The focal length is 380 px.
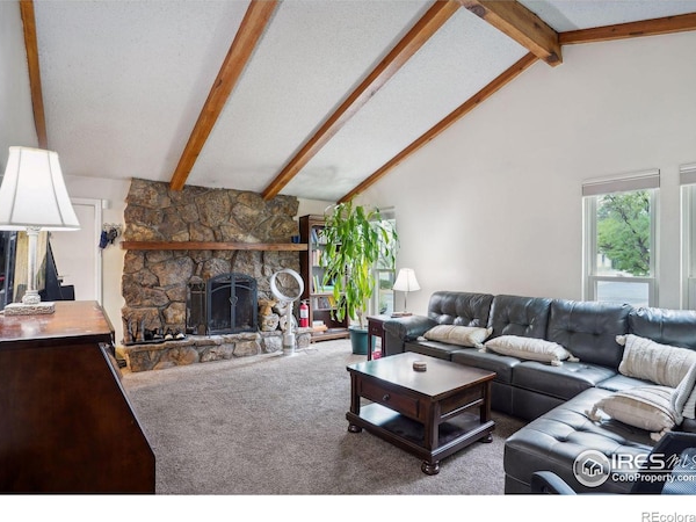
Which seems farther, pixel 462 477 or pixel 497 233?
pixel 497 233

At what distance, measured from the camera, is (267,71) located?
315 cm

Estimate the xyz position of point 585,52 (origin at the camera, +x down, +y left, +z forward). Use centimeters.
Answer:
(-182, -207, 332)

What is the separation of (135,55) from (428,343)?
335cm

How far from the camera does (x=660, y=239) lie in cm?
299

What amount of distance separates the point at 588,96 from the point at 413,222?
225 cm

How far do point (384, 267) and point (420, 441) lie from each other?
332 cm

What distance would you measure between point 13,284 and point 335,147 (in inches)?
136

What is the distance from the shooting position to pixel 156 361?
4171mm

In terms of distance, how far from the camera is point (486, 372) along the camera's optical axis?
262 centimetres

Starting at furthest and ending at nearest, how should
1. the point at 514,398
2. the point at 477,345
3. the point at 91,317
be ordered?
the point at 477,345 > the point at 514,398 > the point at 91,317

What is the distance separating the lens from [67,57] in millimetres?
2673

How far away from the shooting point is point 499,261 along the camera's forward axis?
4.01 m

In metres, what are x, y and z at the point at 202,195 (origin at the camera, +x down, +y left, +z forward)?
(-0.84, 1.87, 4.81)

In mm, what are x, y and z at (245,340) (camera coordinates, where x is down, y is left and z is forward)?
(1003, 1297, 4746)

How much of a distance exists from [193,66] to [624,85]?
3485 millimetres

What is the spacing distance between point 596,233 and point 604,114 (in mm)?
1024

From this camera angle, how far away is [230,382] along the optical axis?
146 inches

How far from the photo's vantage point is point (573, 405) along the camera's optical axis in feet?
6.97

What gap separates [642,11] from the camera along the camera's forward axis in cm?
277

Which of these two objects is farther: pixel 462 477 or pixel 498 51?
pixel 498 51

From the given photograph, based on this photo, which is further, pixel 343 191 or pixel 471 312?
pixel 343 191

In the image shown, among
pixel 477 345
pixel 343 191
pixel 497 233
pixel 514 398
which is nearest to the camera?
pixel 514 398
